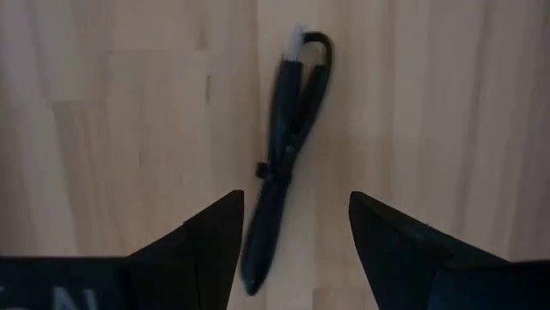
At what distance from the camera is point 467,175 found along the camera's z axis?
12.2cm

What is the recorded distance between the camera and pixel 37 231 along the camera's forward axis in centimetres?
13.3

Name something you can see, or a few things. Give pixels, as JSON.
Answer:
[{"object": "tied cable", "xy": [279, 168]}]

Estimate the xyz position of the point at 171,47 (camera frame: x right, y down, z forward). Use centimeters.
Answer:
(-4.4, -4.6, 11.7)

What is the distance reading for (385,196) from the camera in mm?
125

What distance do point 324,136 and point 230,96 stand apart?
4.4 centimetres

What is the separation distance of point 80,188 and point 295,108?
10.6 centimetres

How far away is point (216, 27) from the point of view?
115 mm

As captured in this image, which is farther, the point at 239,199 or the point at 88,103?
the point at 88,103

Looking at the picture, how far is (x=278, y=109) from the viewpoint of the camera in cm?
11.3

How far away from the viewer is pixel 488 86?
4.55 inches

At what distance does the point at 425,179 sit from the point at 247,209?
3.19 inches

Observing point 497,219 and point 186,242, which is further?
point 497,219

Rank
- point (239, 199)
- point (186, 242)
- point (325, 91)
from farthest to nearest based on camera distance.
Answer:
point (325, 91) > point (239, 199) > point (186, 242)

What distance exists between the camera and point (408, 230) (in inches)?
2.84

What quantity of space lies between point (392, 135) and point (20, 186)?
17.2cm

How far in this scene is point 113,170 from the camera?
0.415 feet

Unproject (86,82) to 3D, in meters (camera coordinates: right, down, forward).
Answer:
(-0.083, -0.033, 0.120)
